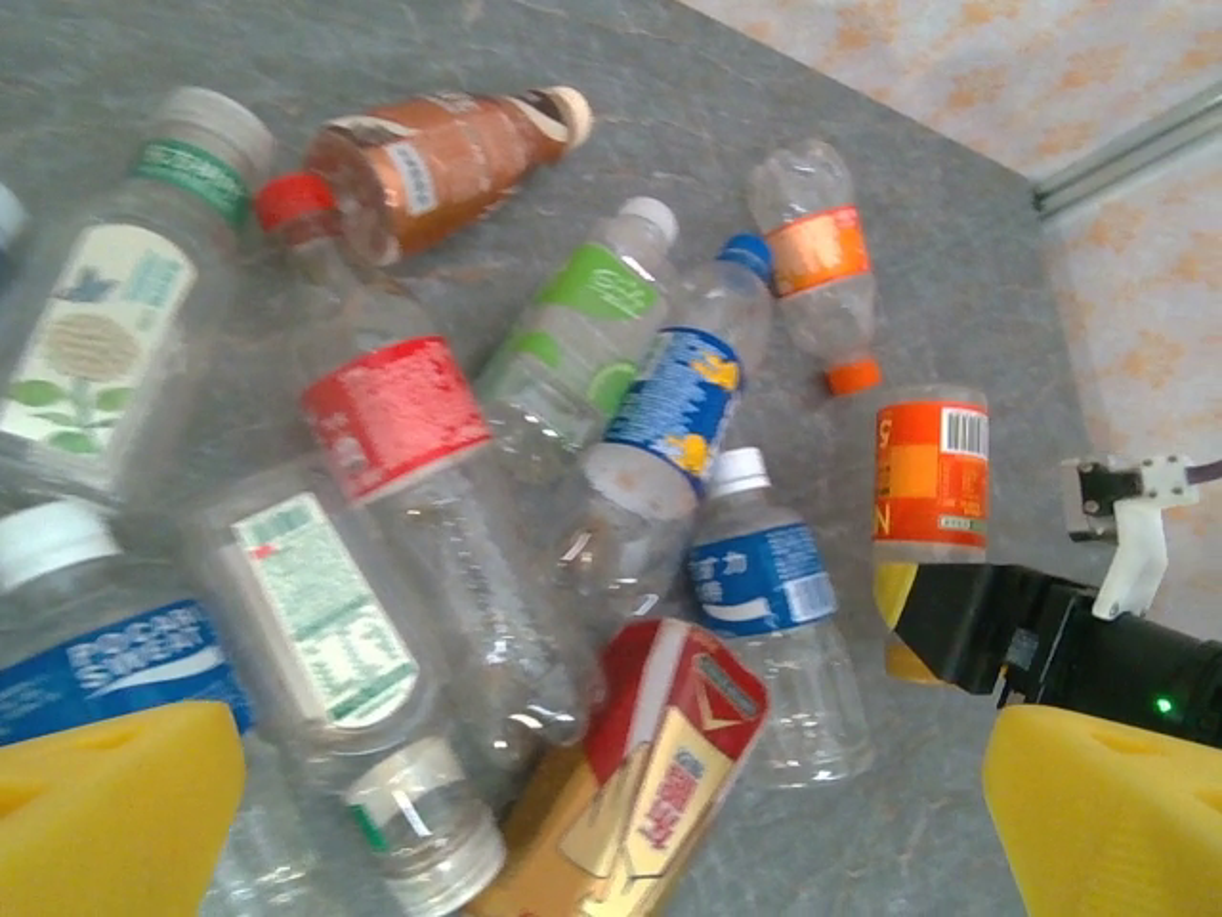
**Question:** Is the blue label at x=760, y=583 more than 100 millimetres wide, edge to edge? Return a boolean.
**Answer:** false

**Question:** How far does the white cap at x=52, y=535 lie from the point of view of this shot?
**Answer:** 218 millimetres

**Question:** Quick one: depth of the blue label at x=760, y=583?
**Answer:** 347 millimetres

